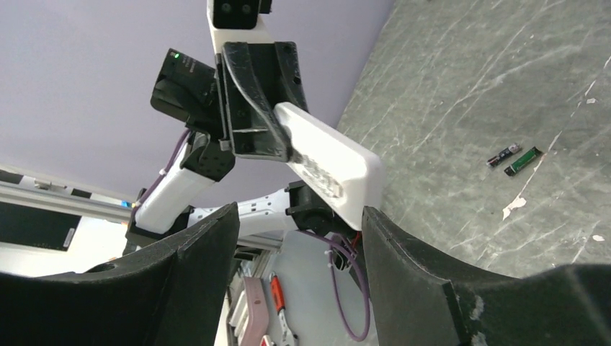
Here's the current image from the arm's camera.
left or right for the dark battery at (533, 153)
For the dark battery at (533, 153), it's right.
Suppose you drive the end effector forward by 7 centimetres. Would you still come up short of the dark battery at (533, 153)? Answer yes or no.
yes
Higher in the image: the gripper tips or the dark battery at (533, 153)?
The dark battery at (533, 153) is higher in the image.
